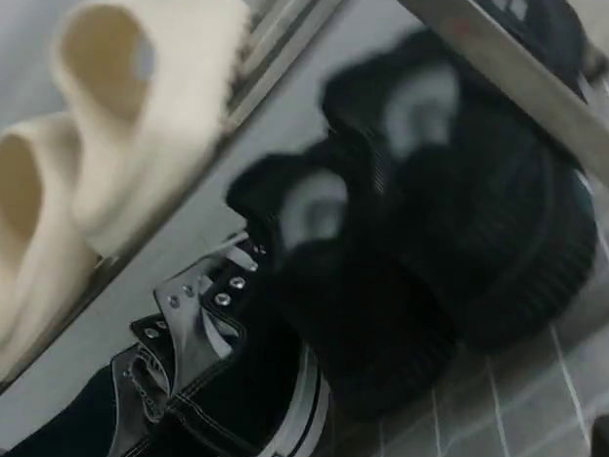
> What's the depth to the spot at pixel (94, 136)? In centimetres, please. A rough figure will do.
47 centimetres.
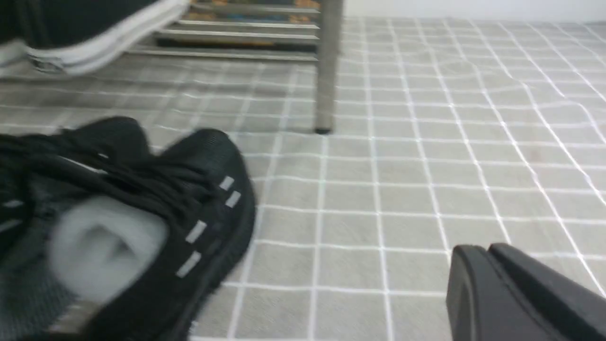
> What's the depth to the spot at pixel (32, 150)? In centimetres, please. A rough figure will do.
26 centimetres.
